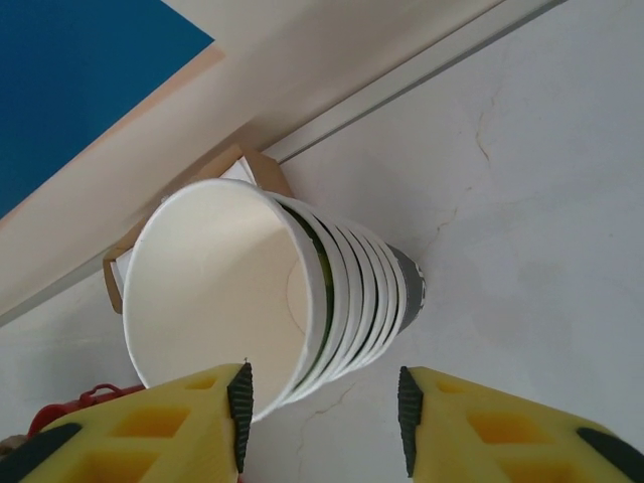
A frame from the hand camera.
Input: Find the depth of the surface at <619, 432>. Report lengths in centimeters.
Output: Roughly 24.7cm from the viewpoint.
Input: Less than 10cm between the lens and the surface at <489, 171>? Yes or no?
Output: no
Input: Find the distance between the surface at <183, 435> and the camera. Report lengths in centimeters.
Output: About 6.1cm from the camera.
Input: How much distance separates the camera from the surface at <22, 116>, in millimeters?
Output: About 274mm.
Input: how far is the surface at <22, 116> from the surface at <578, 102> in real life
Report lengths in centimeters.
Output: Estimated: 38.7cm.
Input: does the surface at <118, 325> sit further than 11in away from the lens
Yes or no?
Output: yes
